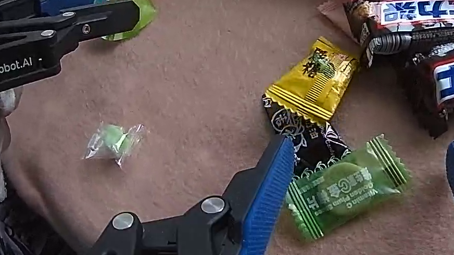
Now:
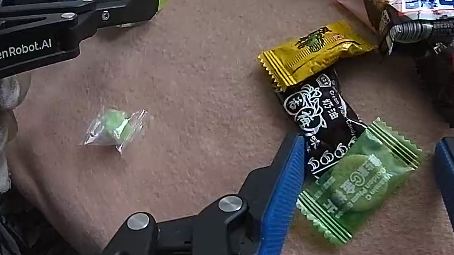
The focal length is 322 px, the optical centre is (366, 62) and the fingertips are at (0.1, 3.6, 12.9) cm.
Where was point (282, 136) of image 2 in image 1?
[268, 143]
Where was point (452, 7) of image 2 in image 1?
[432, 17]
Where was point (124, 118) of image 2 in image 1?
[122, 133]
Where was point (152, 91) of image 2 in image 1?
[148, 105]
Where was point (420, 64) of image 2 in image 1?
[401, 74]
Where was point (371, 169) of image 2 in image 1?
[360, 181]
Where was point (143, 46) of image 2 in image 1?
[139, 61]
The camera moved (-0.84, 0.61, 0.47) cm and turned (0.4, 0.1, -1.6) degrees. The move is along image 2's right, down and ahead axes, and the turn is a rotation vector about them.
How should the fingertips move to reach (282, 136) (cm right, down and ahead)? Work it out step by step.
In image 1: (268, 143)
Lens distortion: too large to triangulate
Estimated depth ≈ 12.8 cm
Right of the camera ≈ -3.5 cm
Down from the camera ≈ 3.0 cm
From the fingertips = (right, down, depth) − fingertips = (-3.5, 3.0, 12.8) − (0.1, 3.6, 12.9) = (-3.6, -0.6, -0.1) cm
Would the fingertips close on that exact spot? maybe
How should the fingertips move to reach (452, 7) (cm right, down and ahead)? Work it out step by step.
In image 1: (432, 17)
Lens distortion: too large to triangulate
Estimated depth ≈ 14.4 cm
Right of the camera ≈ 4.0 cm
Down from the camera ≈ -2.6 cm
From the fingertips = (right, down, depth) − fingertips = (4.0, -2.6, 14.4) − (0.1, 3.6, 12.9) = (3.9, -6.2, 1.5) cm
Would the fingertips close on that exact spot? no
